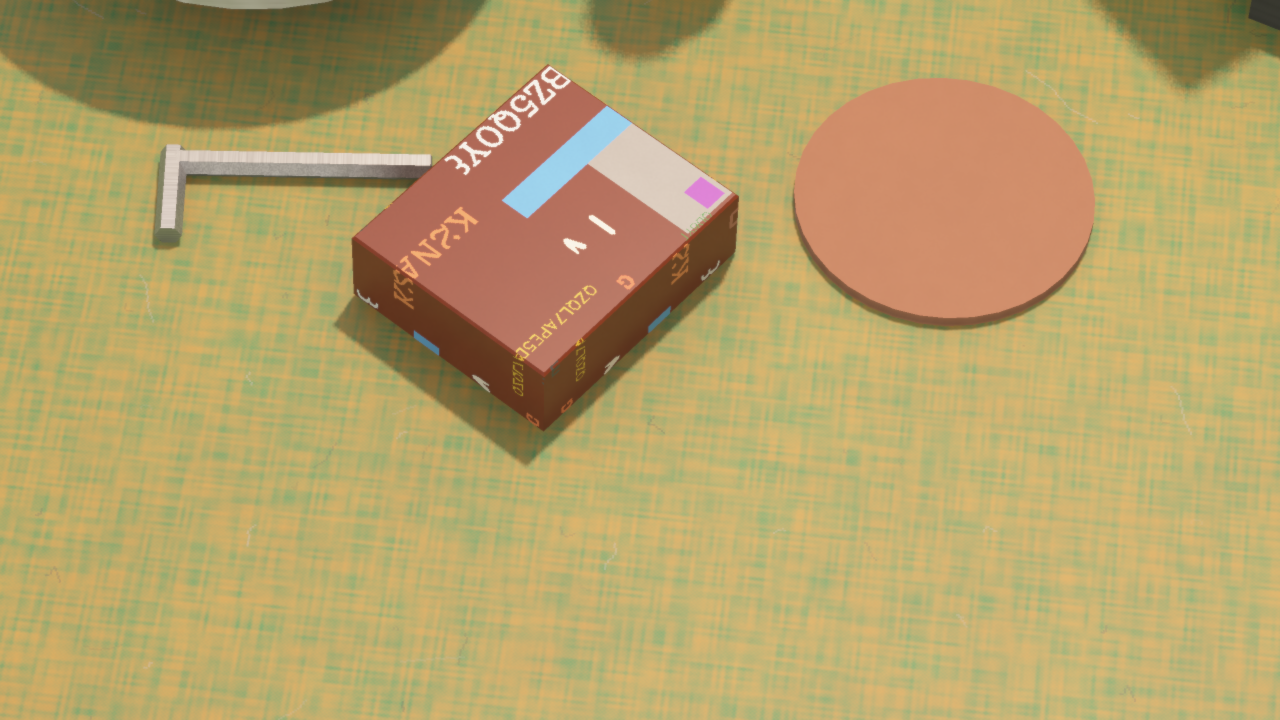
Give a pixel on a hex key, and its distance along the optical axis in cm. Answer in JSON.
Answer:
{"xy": [266, 166], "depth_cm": 153.7}

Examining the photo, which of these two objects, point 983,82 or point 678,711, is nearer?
point 678,711

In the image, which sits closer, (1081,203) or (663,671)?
(663,671)

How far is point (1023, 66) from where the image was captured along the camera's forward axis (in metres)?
1.573

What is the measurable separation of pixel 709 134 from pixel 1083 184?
0.373 feet

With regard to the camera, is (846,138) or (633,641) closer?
(633,641)

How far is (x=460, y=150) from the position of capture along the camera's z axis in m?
1.513

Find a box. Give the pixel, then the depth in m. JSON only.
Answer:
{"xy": [545, 246], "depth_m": 1.493}

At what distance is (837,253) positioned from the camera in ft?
5.005

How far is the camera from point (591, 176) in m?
1.509

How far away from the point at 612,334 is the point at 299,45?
0.506ft

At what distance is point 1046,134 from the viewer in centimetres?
155.3

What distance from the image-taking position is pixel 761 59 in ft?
5.159

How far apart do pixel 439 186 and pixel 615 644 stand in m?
0.151

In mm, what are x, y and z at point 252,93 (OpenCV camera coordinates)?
(-118, -81, 1560)

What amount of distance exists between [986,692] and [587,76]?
0.246m

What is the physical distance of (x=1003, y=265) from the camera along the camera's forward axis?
152.4 cm

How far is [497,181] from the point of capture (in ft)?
4.943

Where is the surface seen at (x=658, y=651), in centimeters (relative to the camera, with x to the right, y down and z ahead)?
(0.5, 8.2, 144.9)
